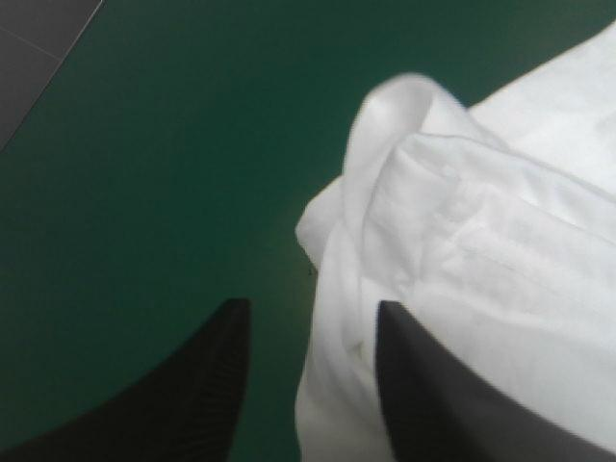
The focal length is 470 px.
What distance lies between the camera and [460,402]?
7.5 cm

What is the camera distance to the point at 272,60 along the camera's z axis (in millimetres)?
305

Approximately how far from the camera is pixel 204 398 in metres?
0.080

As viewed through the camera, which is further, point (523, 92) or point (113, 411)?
point (523, 92)

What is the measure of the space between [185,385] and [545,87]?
7.54 inches

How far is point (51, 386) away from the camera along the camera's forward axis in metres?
0.331

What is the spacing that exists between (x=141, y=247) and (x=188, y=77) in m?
0.127

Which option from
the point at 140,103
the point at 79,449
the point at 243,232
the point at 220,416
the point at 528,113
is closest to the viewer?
the point at 79,449

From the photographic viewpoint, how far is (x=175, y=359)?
0.088 meters

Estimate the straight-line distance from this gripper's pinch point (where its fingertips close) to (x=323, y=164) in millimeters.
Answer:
150

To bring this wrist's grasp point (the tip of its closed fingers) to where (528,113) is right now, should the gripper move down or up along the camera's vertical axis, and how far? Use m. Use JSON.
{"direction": "up", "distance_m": 0.073}

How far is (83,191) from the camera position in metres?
0.376

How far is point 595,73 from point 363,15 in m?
0.131

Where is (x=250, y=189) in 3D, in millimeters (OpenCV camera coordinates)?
(-34, -12, 285)

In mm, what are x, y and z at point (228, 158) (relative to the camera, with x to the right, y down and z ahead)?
(-50, -32, 302)

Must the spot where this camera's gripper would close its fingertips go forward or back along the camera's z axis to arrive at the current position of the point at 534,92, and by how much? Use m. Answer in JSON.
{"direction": "forward", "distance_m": 0.083}

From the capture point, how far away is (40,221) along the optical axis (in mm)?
396

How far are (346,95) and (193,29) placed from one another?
0.158 metres

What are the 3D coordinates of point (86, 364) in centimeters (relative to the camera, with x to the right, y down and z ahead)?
(-14.7, 10.3, 31.9)

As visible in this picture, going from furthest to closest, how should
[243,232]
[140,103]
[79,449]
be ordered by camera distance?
[140,103], [243,232], [79,449]

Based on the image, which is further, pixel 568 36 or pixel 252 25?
pixel 252 25

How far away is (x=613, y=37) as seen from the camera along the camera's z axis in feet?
0.634

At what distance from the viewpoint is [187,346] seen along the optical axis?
0.093 m

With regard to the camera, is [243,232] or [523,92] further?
[243,232]

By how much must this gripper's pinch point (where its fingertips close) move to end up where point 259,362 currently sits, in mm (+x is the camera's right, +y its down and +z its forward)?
(-26, 47, 124)

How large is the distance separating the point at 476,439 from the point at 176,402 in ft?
0.144

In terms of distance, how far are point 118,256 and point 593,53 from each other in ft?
0.980
